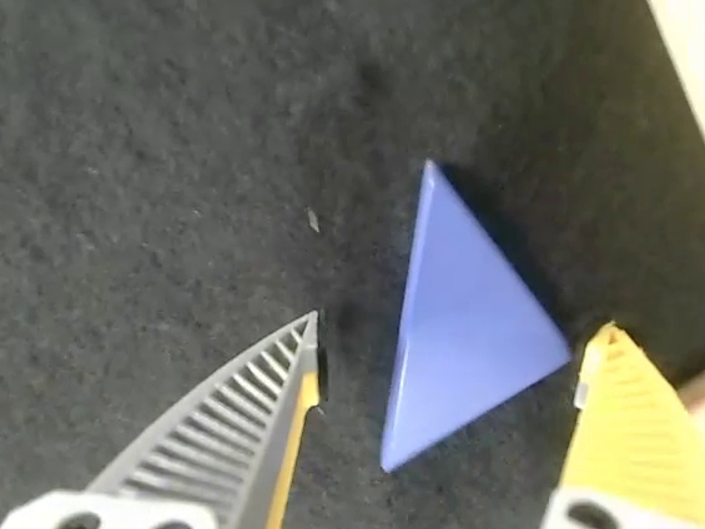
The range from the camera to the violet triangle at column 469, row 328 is 12.6 cm.
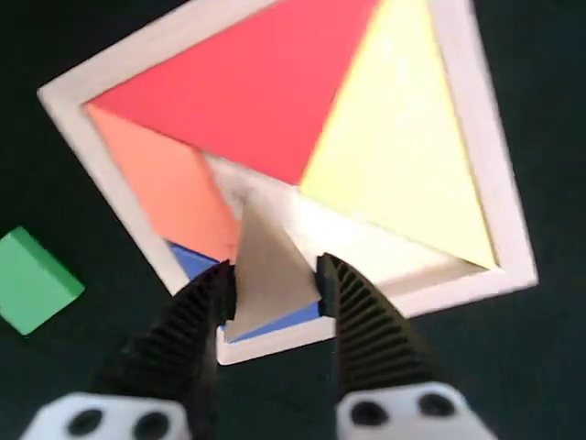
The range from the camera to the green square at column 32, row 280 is 15.9 cm.
